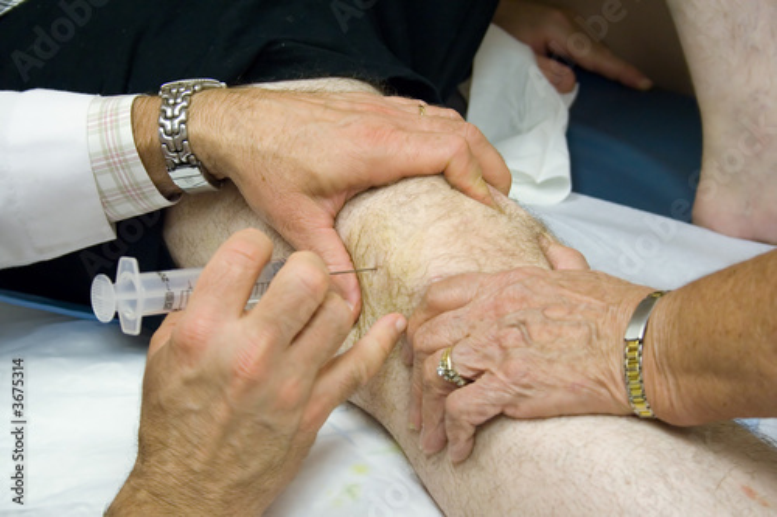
Compute the depth of the surface at x=199, y=242 in camera coordinates.
(A) 75.2 cm
(B) 36.6 cm
-> A
Is the silver wristwatch seen at x=179, y=135 at less than 110 cm from the camera?
(A) Yes
(B) No
-> A
Nearer to camera: the surface at x=201, y=33, or the surface at x=345, y=134?
(A) the surface at x=201, y=33
(B) the surface at x=345, y=134
-> B
Distance from camera to the surface at x=723, y=106 minus distance to the syringe seen at x=160, y=291: what is it?
(A) 27.0 cm
(B) 44.9 cm
(C) 16.3 cm
(D) 9.8 cm
-> A
Give me the depth of the plaid shirt cuff seen at x=118, y=160.
(A) 325.3 cm
(B) 152.5 cm
(C) 71.4 cm
-> C
Measure the surface at x=345, y=134 to the plaid shirt cuff seen at x=118, y=160, straight line.
(A) 4.1 cm
(B) 14.8 cm
(C) 7.8 cm
-> B
